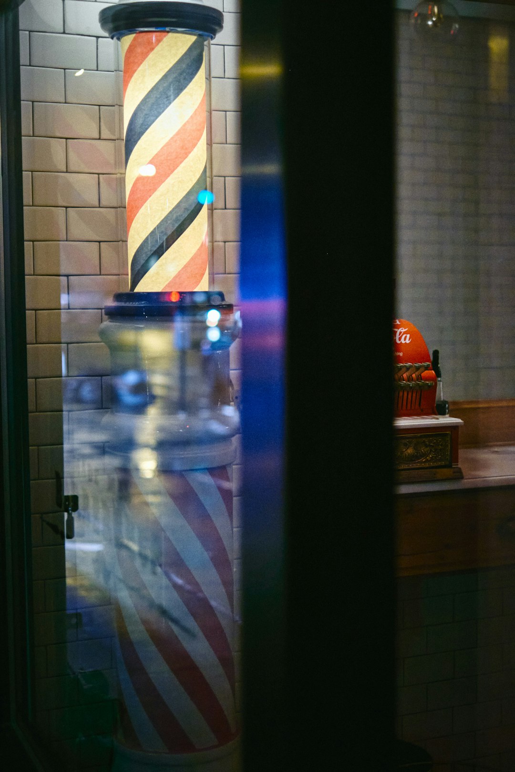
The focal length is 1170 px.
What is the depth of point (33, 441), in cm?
482.8
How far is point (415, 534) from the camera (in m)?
3.312
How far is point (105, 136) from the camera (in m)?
4.746
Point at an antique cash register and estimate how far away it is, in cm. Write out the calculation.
Position in the image: (421, 413)
Edges: (404, 319), (431, 479)
Span in the image = sqrt((431 - 404)^2 + (479 - 319)^2) = 162 px
True span: about 52.0 cm
Depth = focal length * true span / span in the image = 1170 * 52.0 / 162 = 375.6 cm
